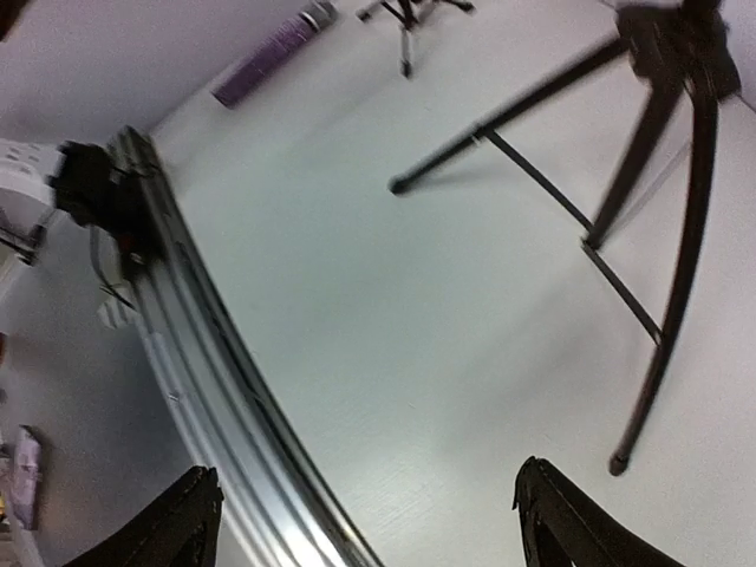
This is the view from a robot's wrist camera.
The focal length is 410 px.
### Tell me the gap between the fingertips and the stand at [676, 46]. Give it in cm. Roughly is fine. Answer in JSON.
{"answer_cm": 23}

